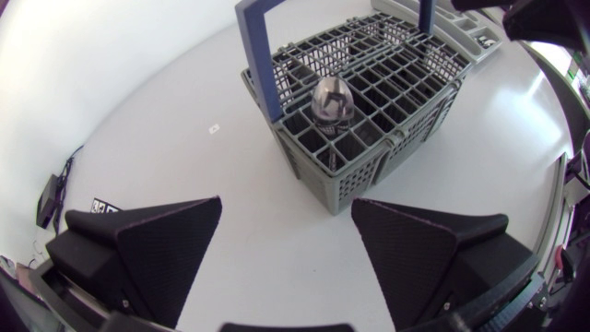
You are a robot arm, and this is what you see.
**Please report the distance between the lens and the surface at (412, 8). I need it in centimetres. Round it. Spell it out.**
Thirty-nine centimetres

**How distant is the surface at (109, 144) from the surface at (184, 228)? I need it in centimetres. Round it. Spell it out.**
Fifty-six centimetres

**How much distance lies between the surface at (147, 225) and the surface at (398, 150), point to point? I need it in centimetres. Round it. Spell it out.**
Twenty centimetres

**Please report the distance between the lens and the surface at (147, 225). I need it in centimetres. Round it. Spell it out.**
Five centimetres

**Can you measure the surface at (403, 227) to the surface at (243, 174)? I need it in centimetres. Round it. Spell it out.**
Twenty-four centimetres

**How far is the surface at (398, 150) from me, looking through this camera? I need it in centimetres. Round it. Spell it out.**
Eighteen centimetres

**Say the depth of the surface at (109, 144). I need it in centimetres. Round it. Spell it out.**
Forty-one centimetres

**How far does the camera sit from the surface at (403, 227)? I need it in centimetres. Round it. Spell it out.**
Six centimetres

